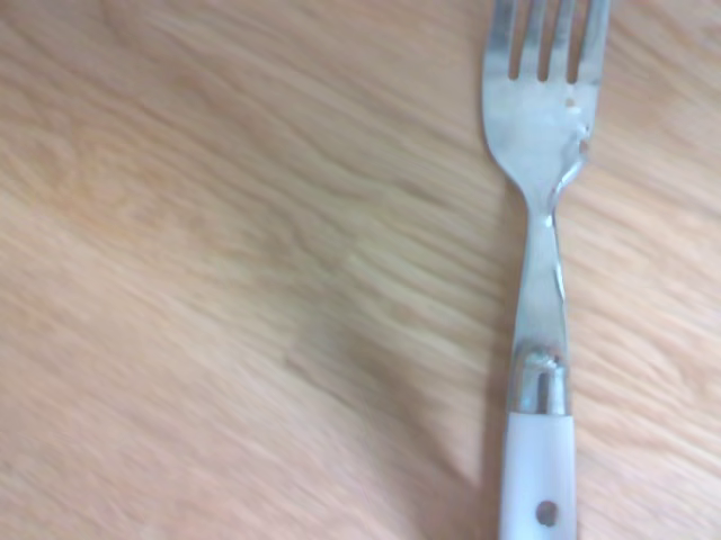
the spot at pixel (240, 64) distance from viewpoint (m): 0.155
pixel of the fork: (541, 260)
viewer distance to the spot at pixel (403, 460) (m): 0.152
